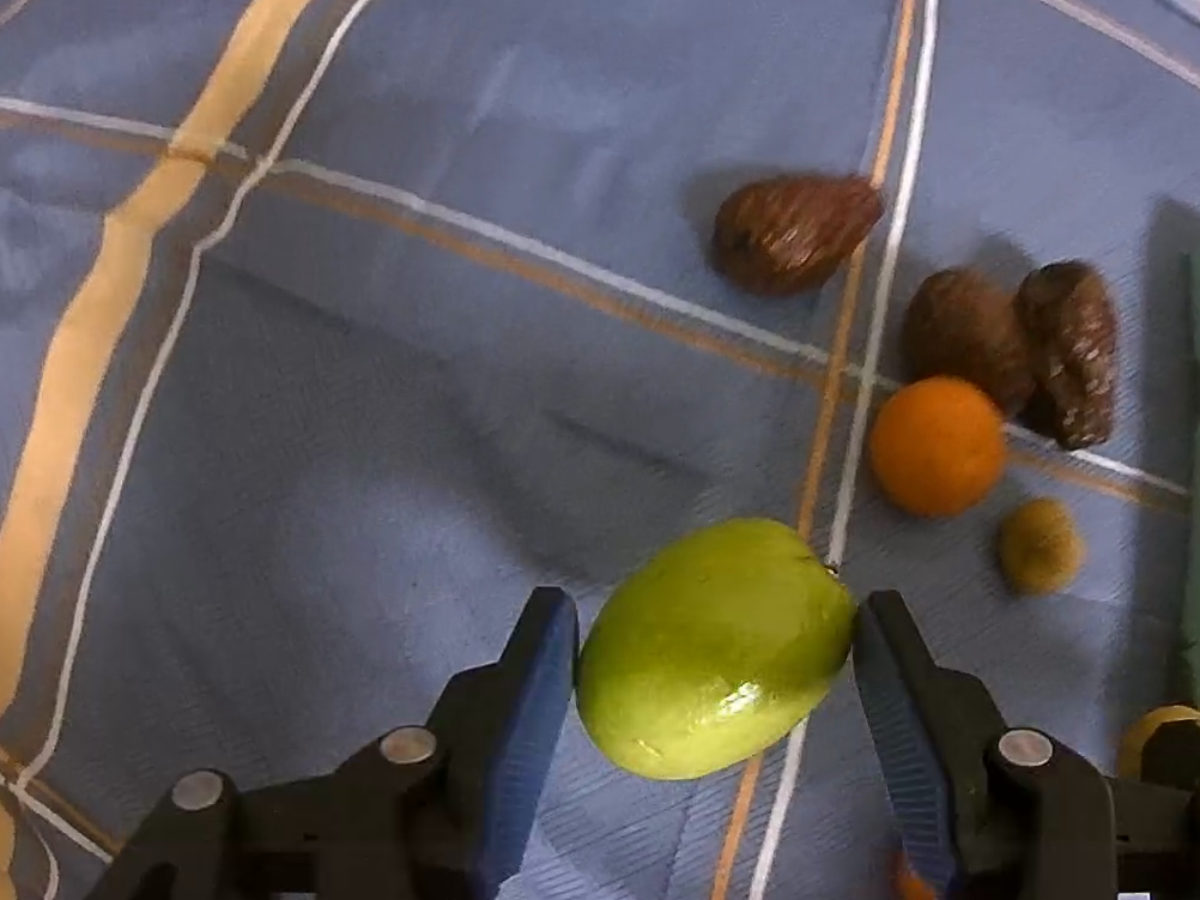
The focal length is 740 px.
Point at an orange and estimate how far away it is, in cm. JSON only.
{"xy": [937, 446], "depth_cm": 17.4}
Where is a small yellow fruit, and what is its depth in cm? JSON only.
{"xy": [1043, 549], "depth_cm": 18.2}
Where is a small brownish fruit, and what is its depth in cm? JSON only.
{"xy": [785, 235], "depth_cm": 18.8}
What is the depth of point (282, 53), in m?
0.207
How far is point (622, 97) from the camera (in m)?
0.221
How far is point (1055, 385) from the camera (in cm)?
19.3
